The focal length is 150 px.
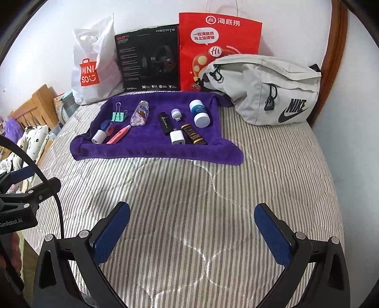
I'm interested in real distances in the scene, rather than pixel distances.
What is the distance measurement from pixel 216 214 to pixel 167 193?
0.300 ft

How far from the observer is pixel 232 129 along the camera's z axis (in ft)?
1.146

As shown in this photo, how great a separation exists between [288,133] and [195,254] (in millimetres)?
388

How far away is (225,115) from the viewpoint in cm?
38.2

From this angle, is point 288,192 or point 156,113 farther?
point 156,113

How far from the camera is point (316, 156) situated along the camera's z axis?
304mm

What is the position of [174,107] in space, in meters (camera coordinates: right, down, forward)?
(-0.051, -0.152, 0.392)

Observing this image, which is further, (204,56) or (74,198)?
(204,56)

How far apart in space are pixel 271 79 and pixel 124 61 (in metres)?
0.448

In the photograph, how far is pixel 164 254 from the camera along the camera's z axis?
18.8cm

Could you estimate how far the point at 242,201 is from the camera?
9.56 inches

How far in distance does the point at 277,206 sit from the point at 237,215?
8.5 cm

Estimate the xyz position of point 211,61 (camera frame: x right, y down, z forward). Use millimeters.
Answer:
(54, -280, 339)

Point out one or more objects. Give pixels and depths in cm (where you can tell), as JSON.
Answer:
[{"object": "clear pill bottle", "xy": [140, 116]}, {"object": "red paper bag", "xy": [218, 52], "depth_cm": 31.5}, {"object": "white-and-blue bottle", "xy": [199, 113], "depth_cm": 32.0}, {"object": "black stick", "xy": [166, 123], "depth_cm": 33.4}, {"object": "purple towel", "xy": [147, 151], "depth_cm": 27.7}, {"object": "white charger cube", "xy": [177, 137], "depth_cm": 28.5}]

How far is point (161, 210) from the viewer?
23.2cm

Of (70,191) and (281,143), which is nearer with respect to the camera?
(70,191)

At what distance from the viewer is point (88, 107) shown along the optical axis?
43.4 centimetres

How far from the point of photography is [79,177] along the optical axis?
0.866ft
